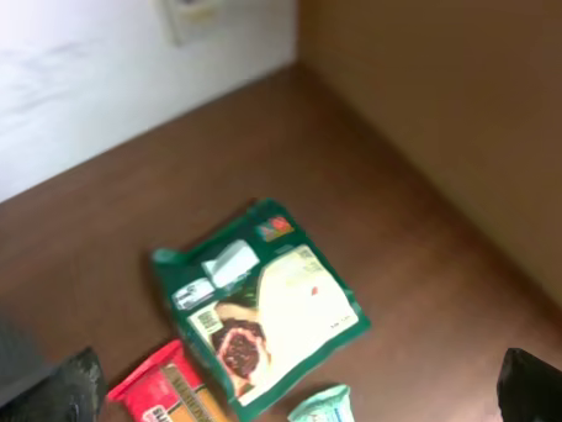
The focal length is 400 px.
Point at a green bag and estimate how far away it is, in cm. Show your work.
Pixel: (260, 300)
Endpoints: (211, 238), (307, 371)
Size in pixels = sqrt((307 - 211)^2 + (371 - 238)^2) = 164 px
Physical size ≈ 21.8 cm
Distance = focal length * physical size / size in pixels = 400 * 21.8 / 164 = 53.2 cm
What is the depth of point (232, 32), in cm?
66.4
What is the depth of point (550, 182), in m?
0.483
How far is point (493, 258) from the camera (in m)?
0.593
